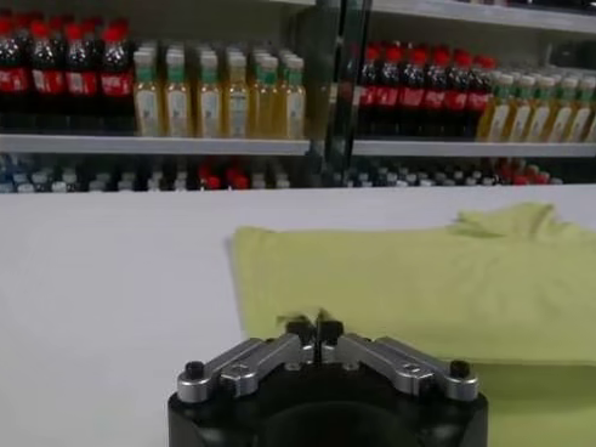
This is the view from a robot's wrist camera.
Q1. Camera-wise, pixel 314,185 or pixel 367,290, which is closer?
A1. Pixel 367,290

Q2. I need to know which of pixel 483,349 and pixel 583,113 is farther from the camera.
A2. Pixel 583,113

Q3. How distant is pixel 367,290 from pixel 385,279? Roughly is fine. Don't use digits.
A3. Twenty-nine millimetres

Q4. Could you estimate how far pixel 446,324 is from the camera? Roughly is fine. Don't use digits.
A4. Three hundred thirty millimetres

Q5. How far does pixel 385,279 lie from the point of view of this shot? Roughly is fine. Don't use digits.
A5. Three hundred eighty-three millimetres

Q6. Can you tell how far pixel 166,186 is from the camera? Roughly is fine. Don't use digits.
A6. One thousand ninety millimetres

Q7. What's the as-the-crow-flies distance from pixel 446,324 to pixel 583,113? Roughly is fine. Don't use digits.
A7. One thousand two hundred fifty-two millimetres

